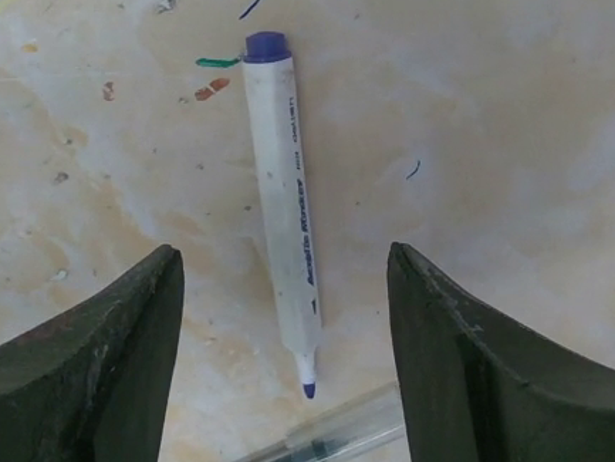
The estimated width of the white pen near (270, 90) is 1.3 centimetres.
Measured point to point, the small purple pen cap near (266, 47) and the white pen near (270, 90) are 1.1 centimetres apart.
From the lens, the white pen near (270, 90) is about 16.1 centimetres away.
